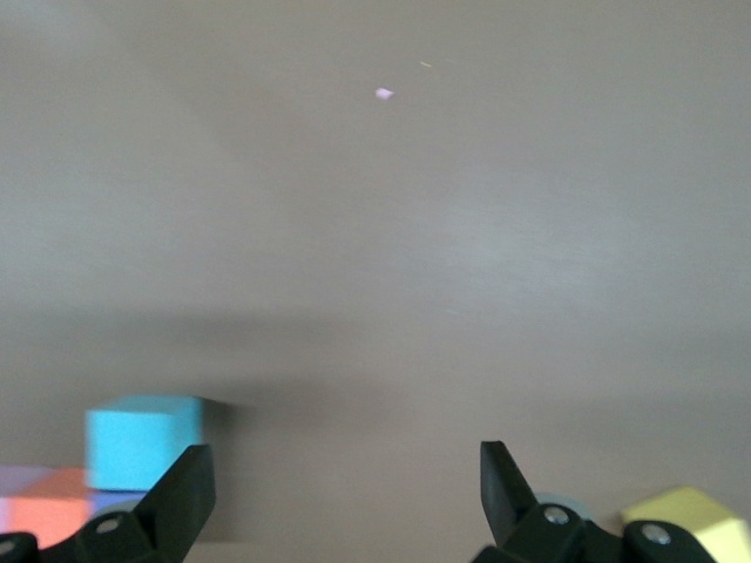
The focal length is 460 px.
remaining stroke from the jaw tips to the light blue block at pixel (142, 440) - 0.17 m
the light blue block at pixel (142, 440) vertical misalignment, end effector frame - 0.08 m down
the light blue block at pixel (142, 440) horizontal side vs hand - left
